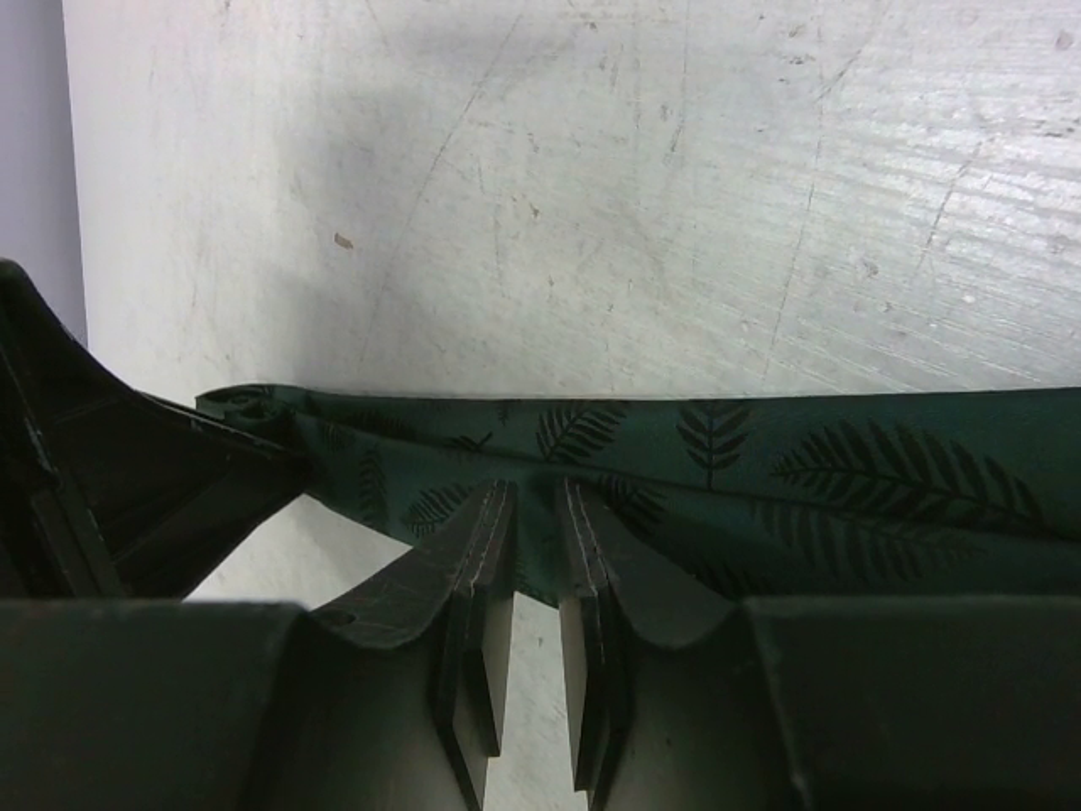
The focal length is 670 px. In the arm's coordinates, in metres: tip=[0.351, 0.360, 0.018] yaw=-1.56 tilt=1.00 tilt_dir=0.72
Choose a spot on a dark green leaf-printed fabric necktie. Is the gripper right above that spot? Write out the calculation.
Dark green leaf-printed fabric necktie: at (890, 494)
Spot straight below the gripper: (549, 479)
Offset right in the picture ≈ 0.072 m
Offset up in the picture ≈ 0.013 m, after correcting for the viewing angle (in raw pixels, the point is below the landing spot)
Picture right, in the arm's axes = (cos(yaw), sin(yaw)) = (cos(-1.56), sin(-1.56)) = (0.011, -1.000)
Picture up, in the arm's axes = (-sin(yaw), cos(yaw)) = (1.000, 0.011)
Move = offset right × picture right + offset up × picture up = 0.072 × (0.011, -1.000) + 0.013 × (1.000, 0.011) = (0.014, -0.072) m
Target = tip + move = (0.351, 0.360) + (0.014, -0.072) = (0.365, 0.288) m
Distance to move = √(0.014² + (-0.072)²) = 0.073 m
Lined up (within 0.02 m)? 0.073 ≥ 0.02, so no
